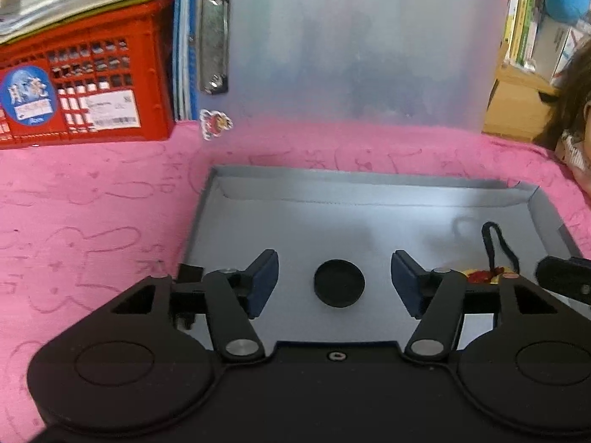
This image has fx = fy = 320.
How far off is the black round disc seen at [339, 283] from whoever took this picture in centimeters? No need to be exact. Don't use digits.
Twenty centimetres

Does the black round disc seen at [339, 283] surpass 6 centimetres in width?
No

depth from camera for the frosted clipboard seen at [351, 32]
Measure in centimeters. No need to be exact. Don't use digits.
Twenty-eight centimetres

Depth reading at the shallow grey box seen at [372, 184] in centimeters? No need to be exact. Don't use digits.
Twenty-five centimetres

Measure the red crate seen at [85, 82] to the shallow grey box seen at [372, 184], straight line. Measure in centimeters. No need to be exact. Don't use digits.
Thirty centimetres

